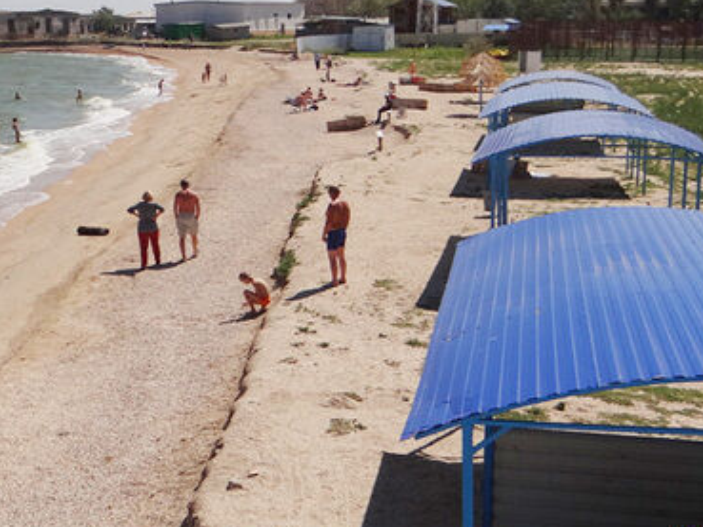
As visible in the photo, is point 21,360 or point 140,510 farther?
point 21,360

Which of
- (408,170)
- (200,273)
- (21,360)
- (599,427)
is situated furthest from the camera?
(408,170)

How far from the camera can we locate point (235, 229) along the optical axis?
64.1ft

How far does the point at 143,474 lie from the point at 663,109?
87.4 feet

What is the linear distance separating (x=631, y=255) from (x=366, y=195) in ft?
43.4

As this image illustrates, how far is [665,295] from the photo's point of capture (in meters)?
6.92

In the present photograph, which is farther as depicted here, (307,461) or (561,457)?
(307,461)

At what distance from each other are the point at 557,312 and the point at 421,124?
2482 centimetres

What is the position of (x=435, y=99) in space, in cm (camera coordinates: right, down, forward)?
(322, -641, 3796)

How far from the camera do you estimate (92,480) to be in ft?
31.2

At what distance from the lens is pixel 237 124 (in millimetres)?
36018

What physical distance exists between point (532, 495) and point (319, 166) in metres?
19.2

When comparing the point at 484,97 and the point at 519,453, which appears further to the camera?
the point at 484,97

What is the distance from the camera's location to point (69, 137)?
39294mm

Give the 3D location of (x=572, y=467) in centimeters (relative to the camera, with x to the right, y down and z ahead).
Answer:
(160, 149, 737)

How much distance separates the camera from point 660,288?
7085 millimetres

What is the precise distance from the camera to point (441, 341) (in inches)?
288

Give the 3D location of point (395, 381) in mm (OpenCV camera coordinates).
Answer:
(475, 1331, 11088)

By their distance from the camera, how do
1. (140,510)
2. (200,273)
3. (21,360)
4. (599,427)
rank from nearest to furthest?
(599,427)
(140,510)
(21,360)
(200,273)

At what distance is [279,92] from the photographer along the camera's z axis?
4681 centimetres

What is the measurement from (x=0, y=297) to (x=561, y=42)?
4440 centimetres

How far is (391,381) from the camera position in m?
11.1

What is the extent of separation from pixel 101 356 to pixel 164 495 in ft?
14.1
